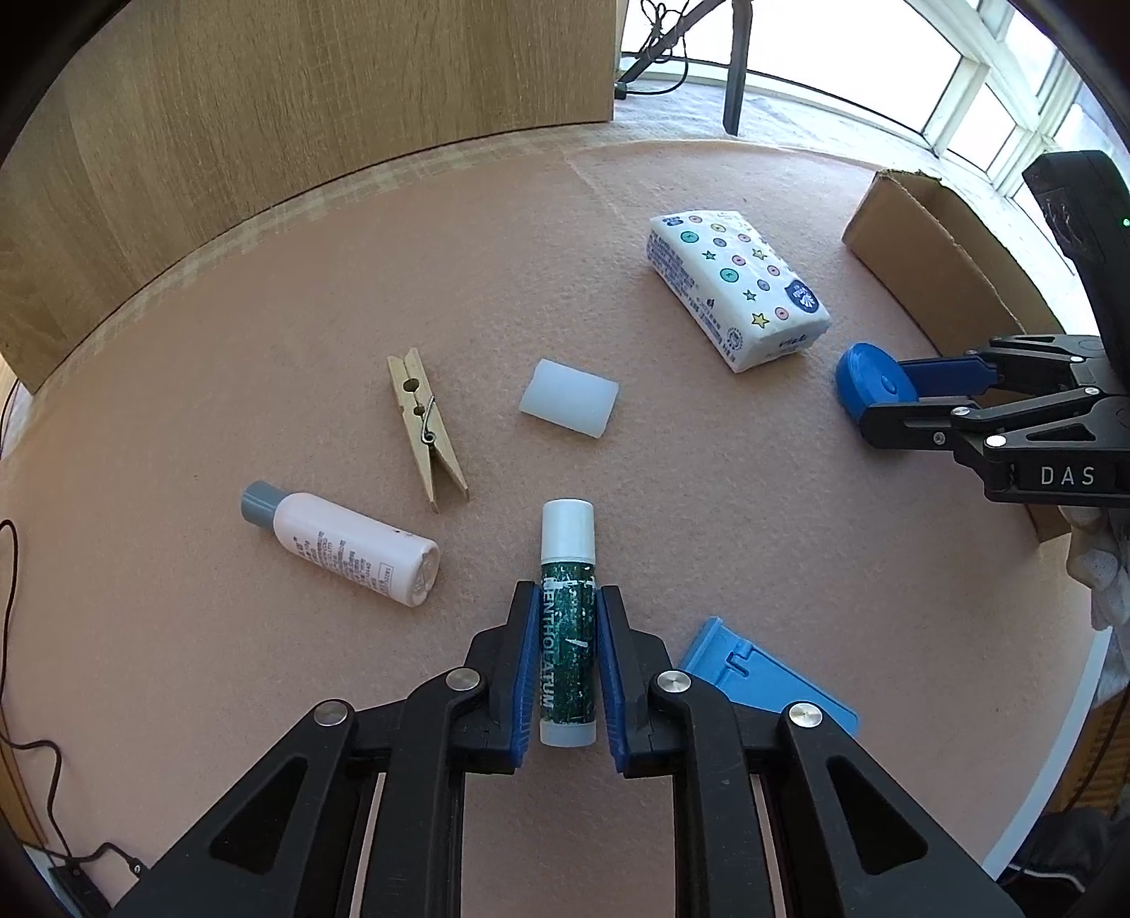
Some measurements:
Prompt: If this photo were mirrored horizontally, would the small translucent white cap at [566, 521] appear to the right or left of the grey cap at [260, 498]?
Response: left

Prompt: A gripper sweeps horizontally across the image from the left edge to the right edge. Which does it pass first, the grey cap at [260, 498] or the small translucent white cap at [566, 521]?
Response: the grey cap

